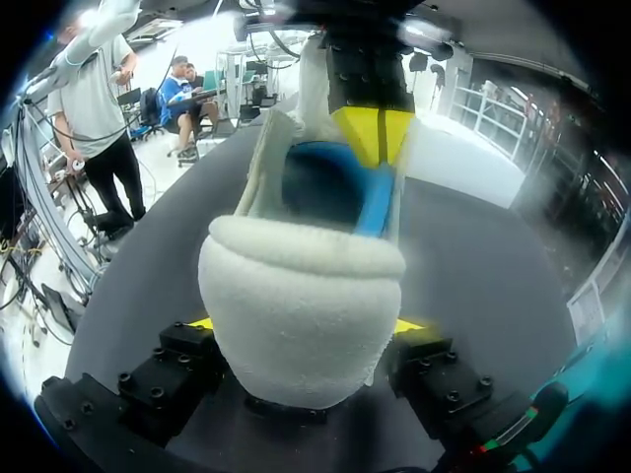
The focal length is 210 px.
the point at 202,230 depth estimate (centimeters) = 19.8
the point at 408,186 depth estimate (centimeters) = 29.2
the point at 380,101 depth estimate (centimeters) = 9.0
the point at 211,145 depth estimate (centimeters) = 165.6
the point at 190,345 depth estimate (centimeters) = 6.6
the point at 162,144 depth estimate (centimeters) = 252.0
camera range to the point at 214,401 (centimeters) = 9.2
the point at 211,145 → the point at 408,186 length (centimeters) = 190.0
